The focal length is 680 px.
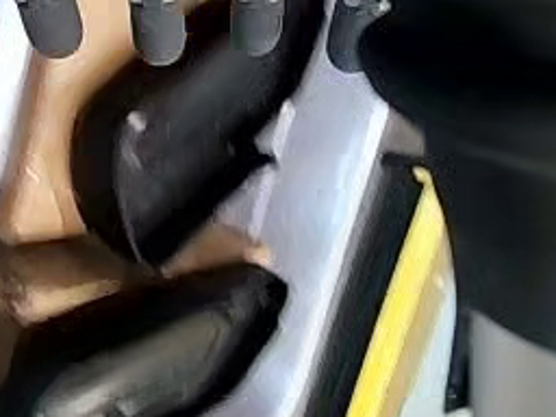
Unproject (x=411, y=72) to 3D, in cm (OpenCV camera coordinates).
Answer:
(1.3, -1.3, 6.9)

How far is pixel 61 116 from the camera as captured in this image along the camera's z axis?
0.365m

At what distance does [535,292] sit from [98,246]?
14.18 inches

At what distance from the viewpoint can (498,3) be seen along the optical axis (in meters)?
0.059

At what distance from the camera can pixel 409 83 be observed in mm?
69

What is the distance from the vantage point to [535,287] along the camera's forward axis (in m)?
0.069

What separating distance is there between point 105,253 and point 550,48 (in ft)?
1.209

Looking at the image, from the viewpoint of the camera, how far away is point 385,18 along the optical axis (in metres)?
0.073

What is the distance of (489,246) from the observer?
71 mm

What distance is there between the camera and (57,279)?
373mm

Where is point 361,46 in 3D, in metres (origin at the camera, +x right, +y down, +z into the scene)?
(0.009, -0.018, 0.077)

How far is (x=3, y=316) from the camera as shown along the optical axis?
1.168 ft

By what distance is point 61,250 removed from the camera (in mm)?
389

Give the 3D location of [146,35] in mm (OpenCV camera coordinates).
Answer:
(-34, -45, 173)
